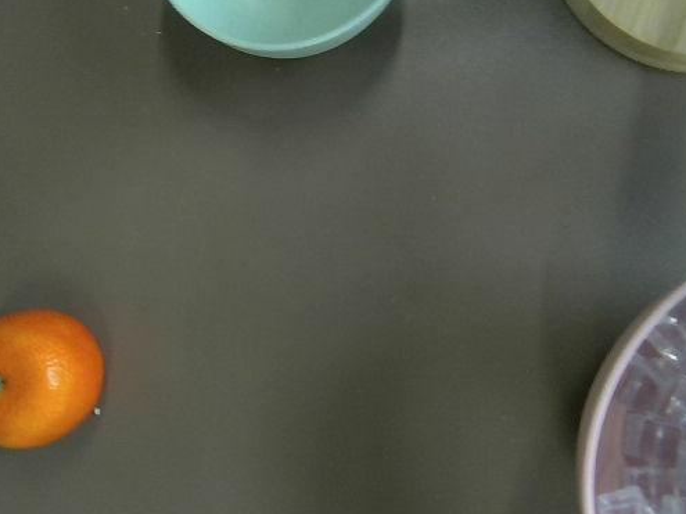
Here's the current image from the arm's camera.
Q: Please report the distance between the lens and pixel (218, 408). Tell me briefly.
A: Depth: 0.352 metres.
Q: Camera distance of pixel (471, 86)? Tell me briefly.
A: Roughly 0.350 metres from the viewpoint.
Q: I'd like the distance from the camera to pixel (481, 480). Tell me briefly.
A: Looks like 0.336 metres.
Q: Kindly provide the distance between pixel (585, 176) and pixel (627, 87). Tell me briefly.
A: Best guess: 0.050 metres.
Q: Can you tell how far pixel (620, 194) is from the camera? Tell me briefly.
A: The camera is 0.339 metres from pixel (620, 194).
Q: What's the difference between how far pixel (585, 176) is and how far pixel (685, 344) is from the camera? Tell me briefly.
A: My estimate is 0.063 metres.
